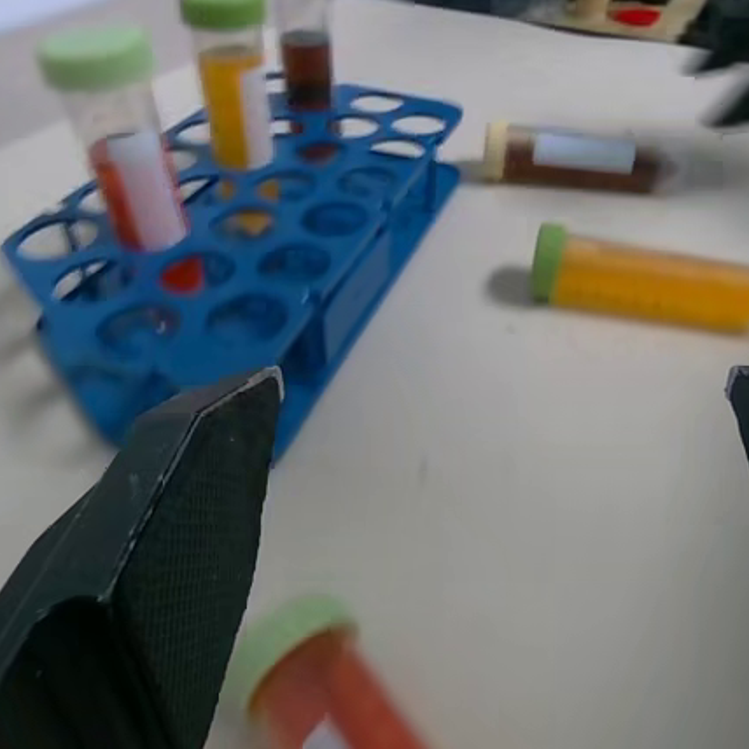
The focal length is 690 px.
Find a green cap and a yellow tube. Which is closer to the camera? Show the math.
Green cap: at (83, 58), depth ≈ 21.8 cm
Yellow tube: at (592, 275), depth ≈ 30.4 cm
Comparison: 21.8 < 30.4
Closer: green cap
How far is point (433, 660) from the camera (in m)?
0.187
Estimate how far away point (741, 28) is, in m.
0.361
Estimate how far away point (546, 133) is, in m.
0.392
